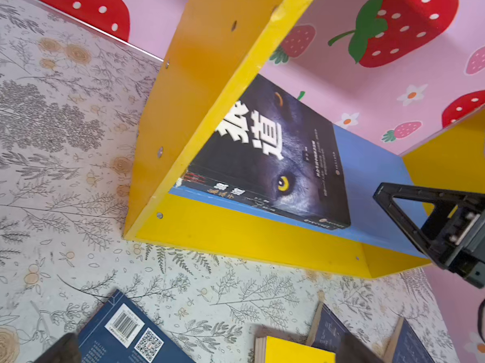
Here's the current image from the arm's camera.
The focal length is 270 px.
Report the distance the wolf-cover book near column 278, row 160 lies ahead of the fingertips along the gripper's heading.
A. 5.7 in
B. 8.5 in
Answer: B.
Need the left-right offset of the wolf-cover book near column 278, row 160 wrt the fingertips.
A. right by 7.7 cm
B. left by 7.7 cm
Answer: A.
